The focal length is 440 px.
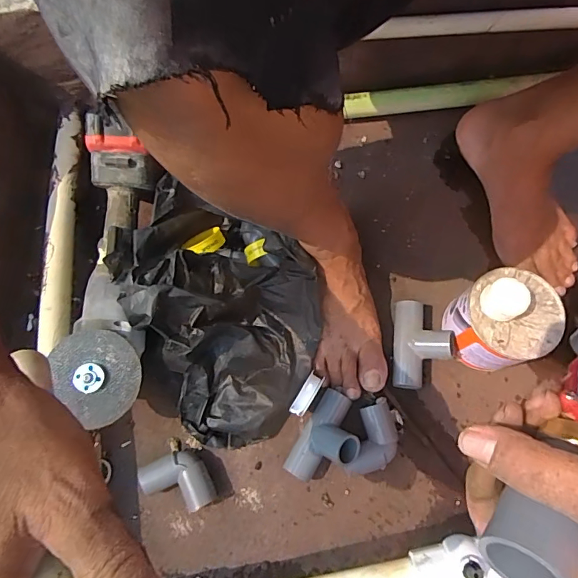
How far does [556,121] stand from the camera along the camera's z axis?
0.46 m

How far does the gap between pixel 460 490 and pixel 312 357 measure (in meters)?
0.22

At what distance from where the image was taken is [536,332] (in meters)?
0.46

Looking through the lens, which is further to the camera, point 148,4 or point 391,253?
point 391,253

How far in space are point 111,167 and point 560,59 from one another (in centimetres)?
62.6

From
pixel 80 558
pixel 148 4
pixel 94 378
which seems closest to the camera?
pixel 148 4

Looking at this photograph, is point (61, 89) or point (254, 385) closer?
point (254, 385)

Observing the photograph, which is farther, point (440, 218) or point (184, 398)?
point (440, 218)

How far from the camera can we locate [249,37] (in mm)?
165

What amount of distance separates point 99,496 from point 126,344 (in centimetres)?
29.7

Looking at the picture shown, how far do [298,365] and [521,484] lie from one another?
1.071 feet

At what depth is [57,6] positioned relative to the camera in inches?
5.56

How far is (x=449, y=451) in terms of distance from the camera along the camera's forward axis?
1.648 feet

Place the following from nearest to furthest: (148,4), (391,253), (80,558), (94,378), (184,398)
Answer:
(148,4) → (80,558) → (94,378) → (184,398) → (391,253)

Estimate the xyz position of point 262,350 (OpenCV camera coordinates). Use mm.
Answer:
(-30, 70, 496)

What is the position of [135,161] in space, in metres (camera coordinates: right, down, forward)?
(-0.183, -0.152, 0.520)

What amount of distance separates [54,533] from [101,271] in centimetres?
37.3

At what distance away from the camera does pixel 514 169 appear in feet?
1.69

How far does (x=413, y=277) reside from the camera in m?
0.57

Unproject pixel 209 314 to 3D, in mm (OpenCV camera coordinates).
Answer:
(-86, 28, 470)

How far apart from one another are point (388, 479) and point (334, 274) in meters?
0.24

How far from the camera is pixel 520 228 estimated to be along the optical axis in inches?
20.95

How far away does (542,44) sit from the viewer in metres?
0.60
